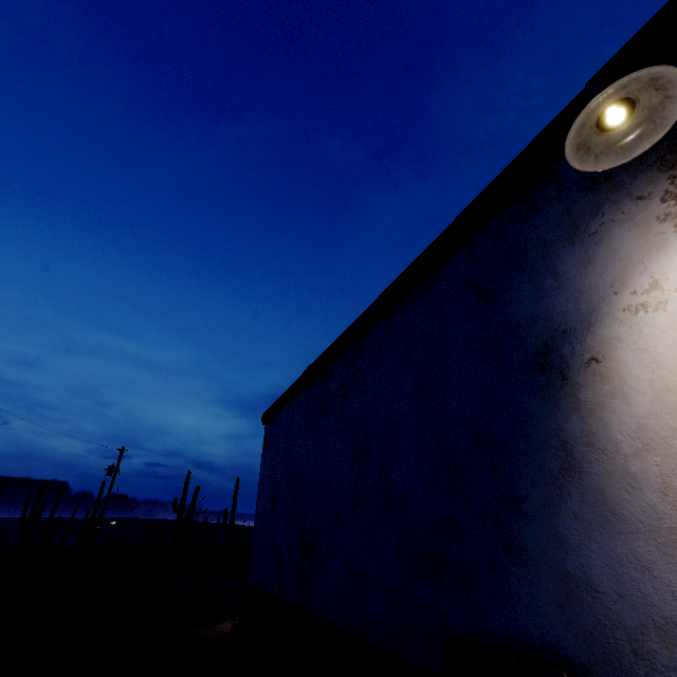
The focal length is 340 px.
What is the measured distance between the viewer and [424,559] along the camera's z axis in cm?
271

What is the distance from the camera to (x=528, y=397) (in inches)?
87.4

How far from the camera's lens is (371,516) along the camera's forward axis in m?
3.47

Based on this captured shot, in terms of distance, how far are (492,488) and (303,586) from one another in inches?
138

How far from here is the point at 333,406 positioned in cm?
493

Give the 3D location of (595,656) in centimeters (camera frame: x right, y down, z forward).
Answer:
(122, 151, 161)

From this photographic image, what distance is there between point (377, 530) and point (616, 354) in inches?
103

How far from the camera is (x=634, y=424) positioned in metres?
1.68

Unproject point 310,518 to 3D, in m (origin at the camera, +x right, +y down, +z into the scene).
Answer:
(-0.40, 2.54, 4.77)

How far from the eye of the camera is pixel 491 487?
7.59 ft

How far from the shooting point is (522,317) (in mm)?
2398

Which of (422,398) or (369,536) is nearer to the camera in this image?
(422,398)

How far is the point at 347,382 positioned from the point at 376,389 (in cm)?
80

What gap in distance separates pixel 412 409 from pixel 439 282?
127 centimetres

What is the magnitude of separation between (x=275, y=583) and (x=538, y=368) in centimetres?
541

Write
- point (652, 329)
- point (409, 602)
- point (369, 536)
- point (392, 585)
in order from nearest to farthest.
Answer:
point (652, 329) → point (409, 602) → point (392, 585) → point (369, 536)

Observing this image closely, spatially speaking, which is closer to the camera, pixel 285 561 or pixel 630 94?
pixel 630 94

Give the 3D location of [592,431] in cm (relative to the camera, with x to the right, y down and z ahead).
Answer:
(138, 50, 183)

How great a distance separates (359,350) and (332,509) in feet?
6.70

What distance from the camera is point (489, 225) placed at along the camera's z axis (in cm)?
290

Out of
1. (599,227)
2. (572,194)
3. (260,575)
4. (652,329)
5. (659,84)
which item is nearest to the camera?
(659,84)

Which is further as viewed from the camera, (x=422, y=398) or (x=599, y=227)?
(x=422, y=398)

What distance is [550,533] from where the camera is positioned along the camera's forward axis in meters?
1.91
